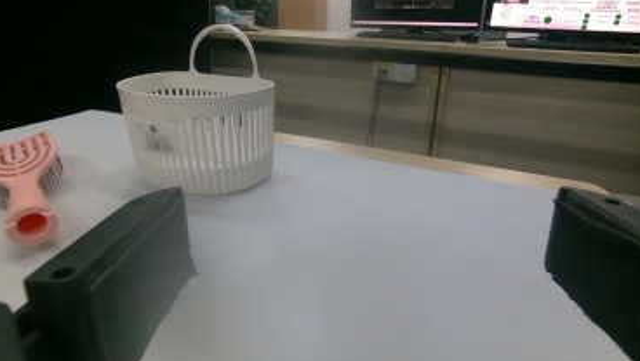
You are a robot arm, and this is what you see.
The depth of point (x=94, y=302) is 0.2ft.
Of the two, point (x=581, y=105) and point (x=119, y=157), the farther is point (x=581, y=105).
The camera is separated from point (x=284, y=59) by 5.4ft.
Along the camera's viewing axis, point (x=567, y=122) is 4.4ft out.
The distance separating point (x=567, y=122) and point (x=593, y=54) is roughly 0.8ft.
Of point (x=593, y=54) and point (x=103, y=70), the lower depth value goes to point (x=593, y=54).
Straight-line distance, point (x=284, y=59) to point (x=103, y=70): 2.3ft.
